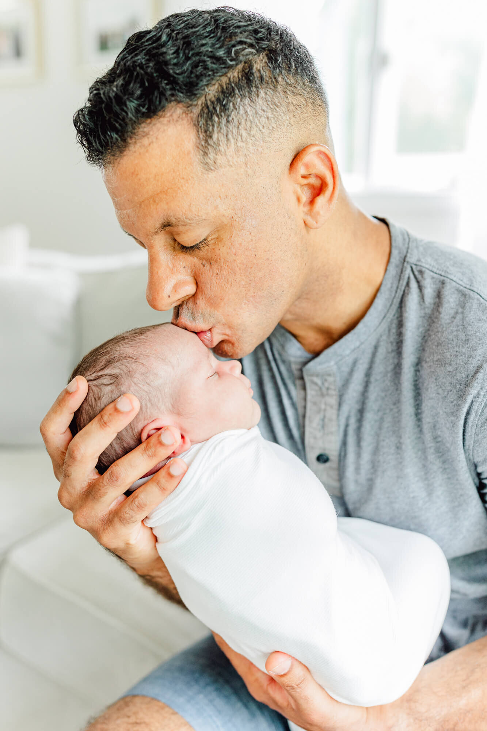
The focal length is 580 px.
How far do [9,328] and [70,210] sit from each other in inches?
63.2

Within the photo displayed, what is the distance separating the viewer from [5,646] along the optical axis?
1.58 metres

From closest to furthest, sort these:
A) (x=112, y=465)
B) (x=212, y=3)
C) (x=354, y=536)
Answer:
(x=112, y=465), (x=354, y=536), (x=212, y=3)

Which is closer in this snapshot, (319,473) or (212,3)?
(319,473)

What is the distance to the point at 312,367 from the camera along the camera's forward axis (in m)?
1.21

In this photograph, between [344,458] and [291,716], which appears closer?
[291,716]

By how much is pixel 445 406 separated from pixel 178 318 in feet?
1.68

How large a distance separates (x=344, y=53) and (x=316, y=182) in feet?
7.29

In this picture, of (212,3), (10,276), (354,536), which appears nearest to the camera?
(354,536)

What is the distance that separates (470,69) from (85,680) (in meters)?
2.93

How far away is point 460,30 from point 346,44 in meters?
0.52

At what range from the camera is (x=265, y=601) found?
0.87 meters

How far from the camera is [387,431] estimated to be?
1143 mm

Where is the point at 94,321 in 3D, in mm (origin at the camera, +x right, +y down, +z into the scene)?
(-502, -149, 1956)

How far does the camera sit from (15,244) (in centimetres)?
212

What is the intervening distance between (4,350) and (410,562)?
1515 mm

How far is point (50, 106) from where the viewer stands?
3.21 meters

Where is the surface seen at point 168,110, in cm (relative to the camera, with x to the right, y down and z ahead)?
(-12, -40, 91)

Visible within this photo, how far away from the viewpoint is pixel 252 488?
90 centimetres

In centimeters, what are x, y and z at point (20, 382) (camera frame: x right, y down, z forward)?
(-77, 6, 199)

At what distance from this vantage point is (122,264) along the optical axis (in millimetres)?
2094

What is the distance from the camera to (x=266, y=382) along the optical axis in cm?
133

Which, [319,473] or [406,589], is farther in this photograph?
[319,473]
